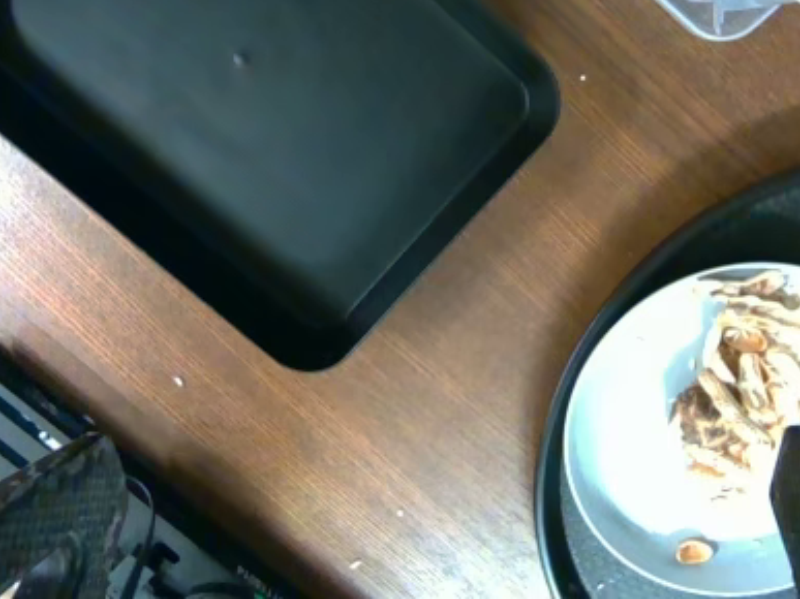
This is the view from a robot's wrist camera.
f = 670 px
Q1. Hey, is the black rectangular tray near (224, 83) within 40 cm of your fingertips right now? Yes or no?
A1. Yes.

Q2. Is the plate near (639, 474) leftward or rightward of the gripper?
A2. Right, no doubt.

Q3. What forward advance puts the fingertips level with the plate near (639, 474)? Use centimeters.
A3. 20.1 cm or so.

